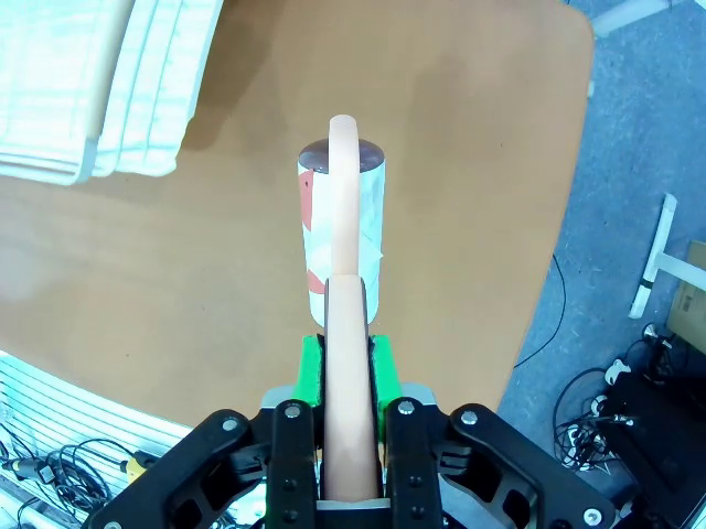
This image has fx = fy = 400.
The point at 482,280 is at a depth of 0.418 meters.
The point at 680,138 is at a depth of 1.055 meters.
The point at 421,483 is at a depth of 0.084 meters.
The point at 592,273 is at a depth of 1.193 meters.
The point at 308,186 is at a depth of 0.169 meters.
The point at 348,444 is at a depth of 0.111 meters.
